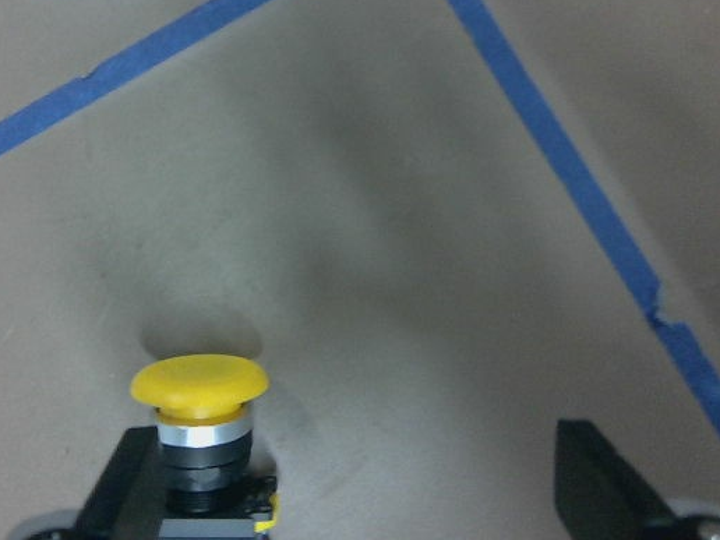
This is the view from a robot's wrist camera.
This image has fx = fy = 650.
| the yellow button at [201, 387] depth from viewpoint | 17.1 cm |
